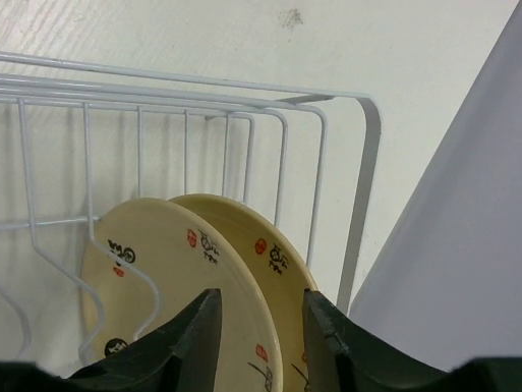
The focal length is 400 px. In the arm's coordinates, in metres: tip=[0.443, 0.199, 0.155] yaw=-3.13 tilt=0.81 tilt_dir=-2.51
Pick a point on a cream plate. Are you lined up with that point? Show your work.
Cream plate: pixel (156, 234)
Where the gripper would land if lowered straight down: (155, 232)
Offset right in the image ≈ 0.001 m
Offset up in the image ≈ -0.002 m
Image right, in the arm's axes = (cos(yaw), sin(yaw)) = (cos(-3.13), sin(-3.13)) = (-1.000, -0.012)
Image up, in the arm's axes = (-sin(yaw), cos(yaw)) = (0.012, -1.000)
Move = offset right · image right + offset up · image up = 0.001 · (-1.000, -0.012) + (-0.002) · (0.012, -1.000) = (-0.001, 0.002) m
New position = tip + move = (0.443, 0.199) + (-0.001, 0.002) = (0.442, 0.201) m
Length of the move = √((-0.001)² + 0.002²) = 0.002 m
Lined up (within 0.02 m)? 0.002 < 0.02, so yes
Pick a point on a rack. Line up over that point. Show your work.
Rack: pixel (11, 119)
Where the gripper would land if lowered straight down: (155, 232)
Offset right in the image ≈ -0.042 m
Offset up in the image ≈ 0.055 m
Image right, in the arm's axes = (cos(yaw), sin(yaw)) = (cos(-3.13), sin(-3.13)) = (-1.000, -0.012)
Image up, in the arm's axes = (-sin(yaw), cos(yaw)) = (0.012, -1.000)
Move = offset right · image right + offset up · image up = -0.042 · (-1.000, -0.012) + 0.055 · (0.012, -1.000) = (0.043, -0.054) m
New position = tip + move = (0.443, 0.199) + (0.043, -0.054) = (0.486, 0.145) m
Length of the move = √(0.043² + (-0.054)²) = 0.069 m
Lined up already (within 0.02 m)? 0.069 ≥ 0.02, so no
